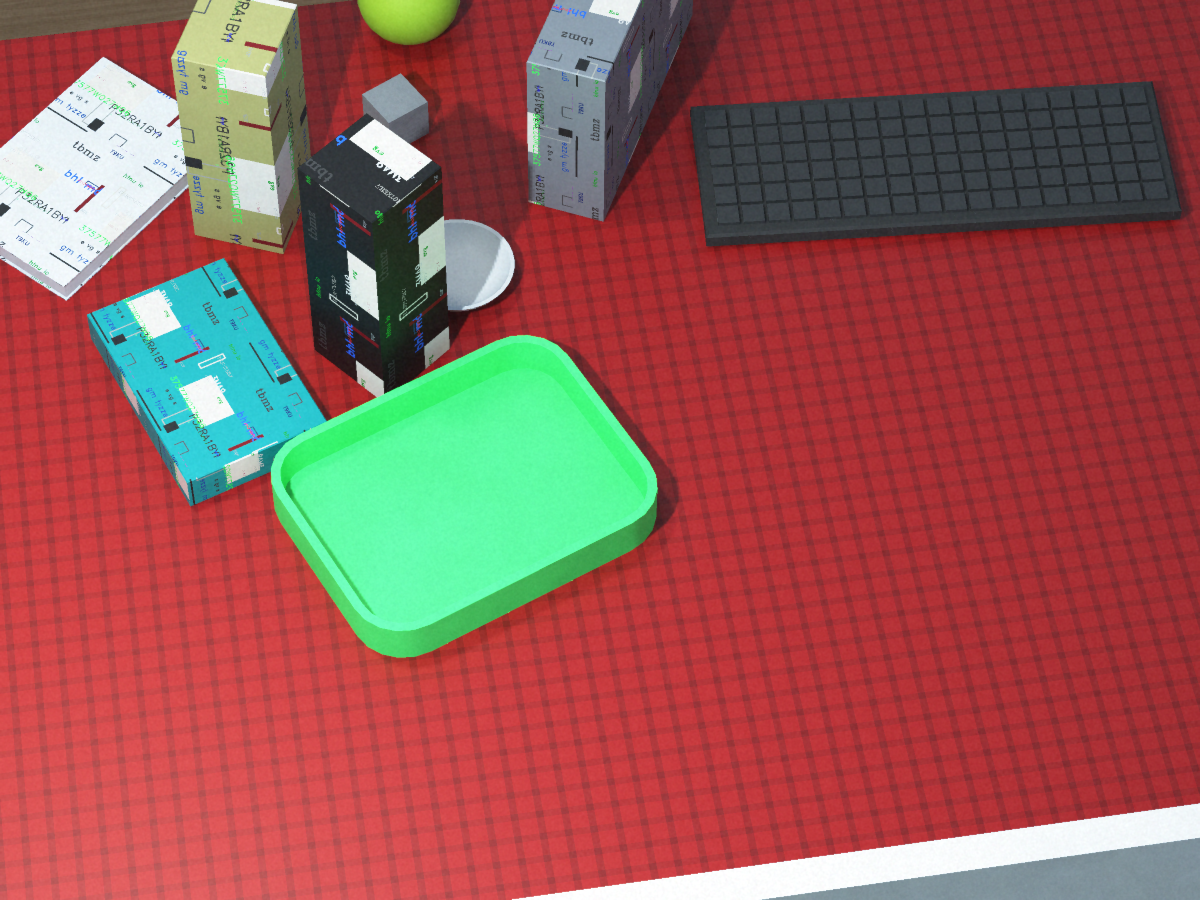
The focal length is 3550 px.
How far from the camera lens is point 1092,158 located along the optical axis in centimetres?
268.7

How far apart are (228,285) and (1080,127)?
0.660 meters

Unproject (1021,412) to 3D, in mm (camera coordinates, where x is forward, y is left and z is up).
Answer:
(2568, -305, 27)

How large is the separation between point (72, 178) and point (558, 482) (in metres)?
0.454

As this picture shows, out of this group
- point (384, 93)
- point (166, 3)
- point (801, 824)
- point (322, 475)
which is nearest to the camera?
point (801, 824)

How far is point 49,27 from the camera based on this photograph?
157.23 inches

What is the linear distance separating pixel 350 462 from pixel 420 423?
60mm

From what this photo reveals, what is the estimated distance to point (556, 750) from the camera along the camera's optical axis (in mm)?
2400

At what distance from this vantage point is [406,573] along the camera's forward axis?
8.134 feet

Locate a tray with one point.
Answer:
[463, 495]

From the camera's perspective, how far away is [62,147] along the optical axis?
2.686 m

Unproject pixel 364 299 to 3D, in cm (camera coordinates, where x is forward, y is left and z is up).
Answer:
(248.4, 16.5, 10.5)

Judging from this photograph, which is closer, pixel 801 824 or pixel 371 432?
pixel 801 824

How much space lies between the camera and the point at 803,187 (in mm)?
2668

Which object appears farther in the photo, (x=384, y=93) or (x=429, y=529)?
(x=384, y=93)

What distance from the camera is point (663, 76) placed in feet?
9.004

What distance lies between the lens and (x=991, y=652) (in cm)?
244.8

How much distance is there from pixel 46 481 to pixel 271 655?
222mm
